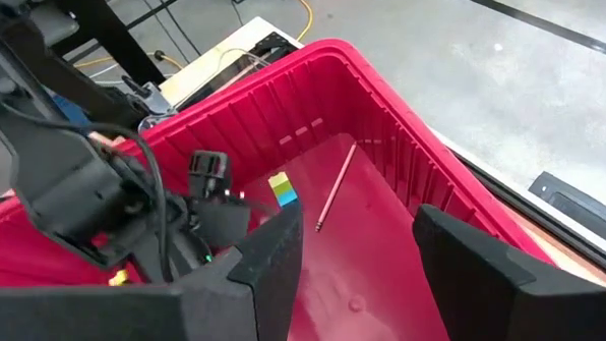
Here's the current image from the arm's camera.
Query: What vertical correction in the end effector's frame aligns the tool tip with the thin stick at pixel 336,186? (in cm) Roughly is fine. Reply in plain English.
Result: The gripper should go 17 cm down.
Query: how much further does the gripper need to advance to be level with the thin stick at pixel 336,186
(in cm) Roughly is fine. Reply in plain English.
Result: Around 38 cm forward.
